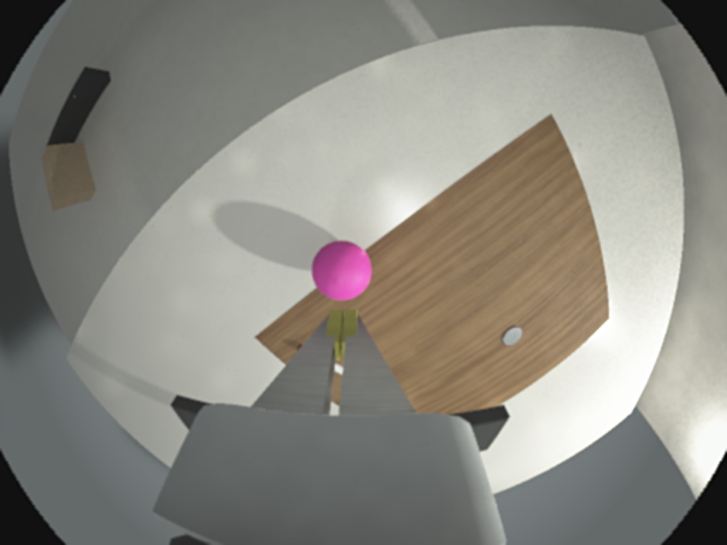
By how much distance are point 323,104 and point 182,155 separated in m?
1.263

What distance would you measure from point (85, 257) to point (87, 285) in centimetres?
31.5

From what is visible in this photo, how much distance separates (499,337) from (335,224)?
21.6 cm

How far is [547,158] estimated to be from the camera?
0.583ft

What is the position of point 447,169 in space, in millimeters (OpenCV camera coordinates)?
(71, -86, 189)

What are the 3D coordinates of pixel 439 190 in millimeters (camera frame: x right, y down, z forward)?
(64, -68, 197)

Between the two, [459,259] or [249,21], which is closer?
[459,259]

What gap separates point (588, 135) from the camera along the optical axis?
16.2cm

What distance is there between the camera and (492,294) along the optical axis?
23.2 cm

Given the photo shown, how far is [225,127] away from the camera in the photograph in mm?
907

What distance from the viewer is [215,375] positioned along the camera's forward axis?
0.940ft

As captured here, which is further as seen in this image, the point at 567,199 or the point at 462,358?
the point at 462,358

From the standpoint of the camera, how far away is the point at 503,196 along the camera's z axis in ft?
0.640

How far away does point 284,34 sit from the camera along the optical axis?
0.737 meters

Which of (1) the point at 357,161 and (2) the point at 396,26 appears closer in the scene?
(1) the point at 357,161

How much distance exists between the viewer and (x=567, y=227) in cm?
20.2

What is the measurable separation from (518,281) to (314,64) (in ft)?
3.749

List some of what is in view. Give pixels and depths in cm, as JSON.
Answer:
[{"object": "ball", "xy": [341, 270], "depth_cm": 17.5}, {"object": "coin", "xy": [511, 335], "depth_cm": 24.9}]
